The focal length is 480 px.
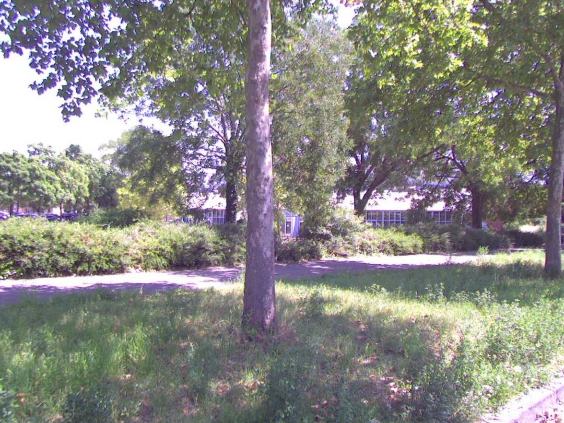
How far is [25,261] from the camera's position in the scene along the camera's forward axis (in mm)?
10264

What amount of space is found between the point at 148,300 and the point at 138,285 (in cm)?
260

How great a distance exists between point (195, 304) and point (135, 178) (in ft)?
51.9

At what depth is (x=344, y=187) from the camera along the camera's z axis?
111 feet

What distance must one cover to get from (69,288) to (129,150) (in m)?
14.5

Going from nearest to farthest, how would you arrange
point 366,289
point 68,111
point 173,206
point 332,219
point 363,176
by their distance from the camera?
1. point 68,111
2. point 366,289
3. point 332,219
4. point 173,206
5. point 363,176

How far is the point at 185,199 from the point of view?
767 inches

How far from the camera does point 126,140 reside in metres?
19.7

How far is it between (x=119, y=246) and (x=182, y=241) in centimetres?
198

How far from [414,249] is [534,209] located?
28.0 metres

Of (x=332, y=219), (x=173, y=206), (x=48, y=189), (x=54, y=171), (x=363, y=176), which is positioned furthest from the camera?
(x=54, y=171)

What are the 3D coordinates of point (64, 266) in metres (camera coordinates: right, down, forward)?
(-5.31, 1.29, 11.11)

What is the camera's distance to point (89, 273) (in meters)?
11.5

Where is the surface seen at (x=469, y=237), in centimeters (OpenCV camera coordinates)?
(1038, 144, 2787)

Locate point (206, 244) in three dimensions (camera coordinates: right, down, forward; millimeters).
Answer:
(-2260, 958, 14151)

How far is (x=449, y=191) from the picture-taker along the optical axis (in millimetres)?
40766

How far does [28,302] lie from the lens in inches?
269

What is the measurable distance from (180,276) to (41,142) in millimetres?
58670

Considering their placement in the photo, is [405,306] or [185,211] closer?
[405,306]

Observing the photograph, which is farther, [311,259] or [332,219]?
[332,219]

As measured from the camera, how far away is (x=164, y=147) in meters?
18.0

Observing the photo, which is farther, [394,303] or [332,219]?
[332,219]

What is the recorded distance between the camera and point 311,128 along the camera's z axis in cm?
1619
